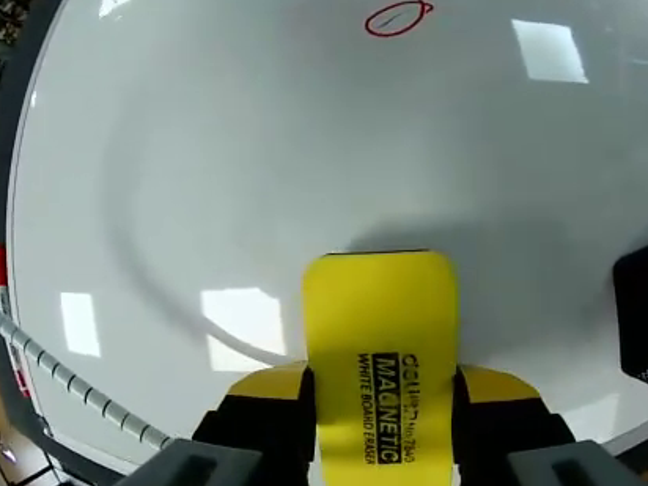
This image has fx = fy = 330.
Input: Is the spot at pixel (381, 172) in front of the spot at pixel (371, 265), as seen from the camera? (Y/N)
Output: N
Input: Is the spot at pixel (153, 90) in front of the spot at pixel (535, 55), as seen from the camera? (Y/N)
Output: N
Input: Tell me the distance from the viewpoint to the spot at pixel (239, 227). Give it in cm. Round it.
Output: 16
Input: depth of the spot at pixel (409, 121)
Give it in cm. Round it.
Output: 14
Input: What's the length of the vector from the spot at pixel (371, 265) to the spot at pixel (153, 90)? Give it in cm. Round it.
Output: 17
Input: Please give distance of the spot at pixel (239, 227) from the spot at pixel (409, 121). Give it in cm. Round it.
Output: 9
